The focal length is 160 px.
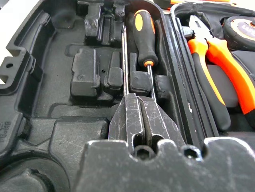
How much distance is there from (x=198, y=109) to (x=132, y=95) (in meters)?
0.05

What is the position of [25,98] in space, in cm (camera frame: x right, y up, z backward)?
(-7.1, -0.3, -11.0)

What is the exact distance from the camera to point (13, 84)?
0.10 metres

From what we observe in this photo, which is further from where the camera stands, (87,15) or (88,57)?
(87,15)

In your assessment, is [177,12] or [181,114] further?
[177,12]

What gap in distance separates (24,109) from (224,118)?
0.14m

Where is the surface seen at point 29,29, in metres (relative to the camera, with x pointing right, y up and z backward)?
(-0.086, 0.057, -0.138)

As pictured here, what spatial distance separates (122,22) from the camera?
0.582 ft

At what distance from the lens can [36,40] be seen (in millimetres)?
138

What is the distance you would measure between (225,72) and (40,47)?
17.4cm

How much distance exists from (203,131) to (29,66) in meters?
0.14

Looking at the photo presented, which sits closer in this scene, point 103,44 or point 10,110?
point 10,110

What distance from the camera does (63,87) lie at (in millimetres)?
133

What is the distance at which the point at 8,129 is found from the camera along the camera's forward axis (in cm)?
9.1

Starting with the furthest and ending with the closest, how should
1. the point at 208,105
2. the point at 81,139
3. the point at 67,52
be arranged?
the point at 67,52 > the point at 208,105 > the point at 81,139

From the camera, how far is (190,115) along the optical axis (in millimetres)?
110

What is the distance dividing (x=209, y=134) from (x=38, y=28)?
6.48 inches

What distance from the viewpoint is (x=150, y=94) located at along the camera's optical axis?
0.12 metres

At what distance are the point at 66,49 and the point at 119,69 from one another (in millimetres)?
67

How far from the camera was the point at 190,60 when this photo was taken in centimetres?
13.6

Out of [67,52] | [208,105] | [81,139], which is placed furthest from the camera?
[67,52]

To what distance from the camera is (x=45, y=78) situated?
0.14 meters

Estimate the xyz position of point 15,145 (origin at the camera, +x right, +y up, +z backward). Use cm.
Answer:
(-6.4, -2.9, -8.9)
